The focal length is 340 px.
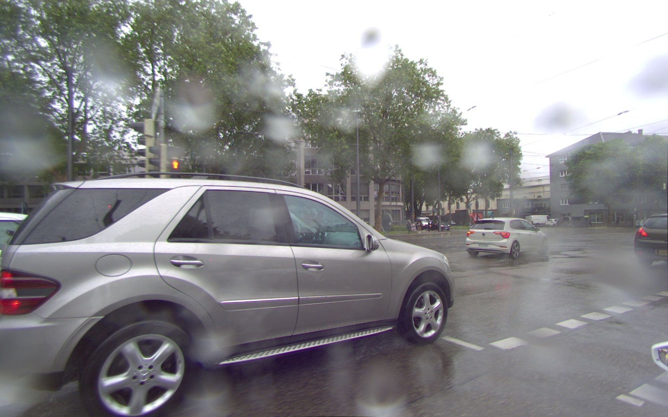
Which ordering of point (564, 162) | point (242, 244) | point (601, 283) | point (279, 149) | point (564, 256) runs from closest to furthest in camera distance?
point (242, 244) < point (601, 283) < point (564, 256) < point (279, 149) < point (564, 162)

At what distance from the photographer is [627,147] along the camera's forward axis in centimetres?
5820

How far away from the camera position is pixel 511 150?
63.9 meters

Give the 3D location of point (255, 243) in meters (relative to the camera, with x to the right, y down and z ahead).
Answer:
(-0.68, 0.26, 2.86)

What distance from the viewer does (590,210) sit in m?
69.7

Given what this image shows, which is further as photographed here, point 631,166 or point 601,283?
point 631,166

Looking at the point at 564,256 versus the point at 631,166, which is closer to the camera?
the point at 564,256

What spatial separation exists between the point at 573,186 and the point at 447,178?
87.0ft

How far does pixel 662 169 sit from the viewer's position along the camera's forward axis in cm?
5450

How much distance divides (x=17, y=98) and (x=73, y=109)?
38.8 ft

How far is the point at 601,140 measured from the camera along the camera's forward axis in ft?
178

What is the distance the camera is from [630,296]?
32.4 ft

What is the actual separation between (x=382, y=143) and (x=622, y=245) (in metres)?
28.3

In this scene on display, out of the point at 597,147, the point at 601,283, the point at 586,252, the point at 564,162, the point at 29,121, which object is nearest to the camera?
the point at 601,283

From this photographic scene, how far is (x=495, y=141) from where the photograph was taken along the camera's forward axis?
201ft

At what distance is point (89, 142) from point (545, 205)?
8297cm

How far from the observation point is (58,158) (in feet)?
102

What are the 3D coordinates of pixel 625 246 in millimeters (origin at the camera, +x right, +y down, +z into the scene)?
(8395, 986, 9943)

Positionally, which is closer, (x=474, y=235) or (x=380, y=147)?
(x=474, y=235)

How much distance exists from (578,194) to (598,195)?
11.4 feet

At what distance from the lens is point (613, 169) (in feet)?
177

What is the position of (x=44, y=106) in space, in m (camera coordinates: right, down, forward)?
(-20.36, -7.03, 23.88)

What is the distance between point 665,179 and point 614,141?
1225 cm
